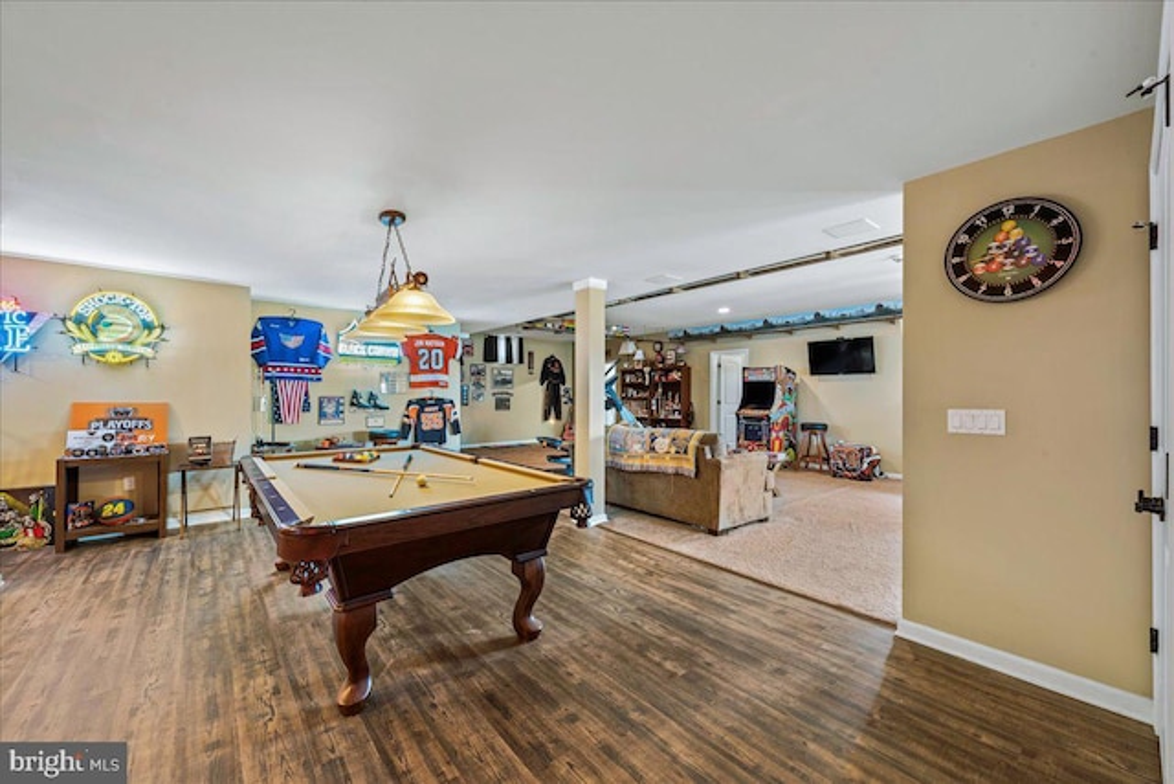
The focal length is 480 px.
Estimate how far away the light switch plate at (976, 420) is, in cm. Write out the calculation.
Edge pixels: (946, 422), (1006, 422)
Real size ≈ 29.9 cm
Size in pixels = 1006 - 946 = 60 px
Depth = focal length * real size / size in pixels = 480 * 29.9 / 60 = 239.2 cm
